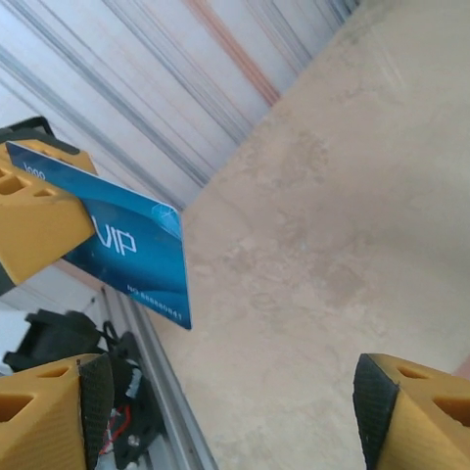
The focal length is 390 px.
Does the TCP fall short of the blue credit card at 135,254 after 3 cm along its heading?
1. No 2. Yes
2.

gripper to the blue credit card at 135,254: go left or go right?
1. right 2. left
2.

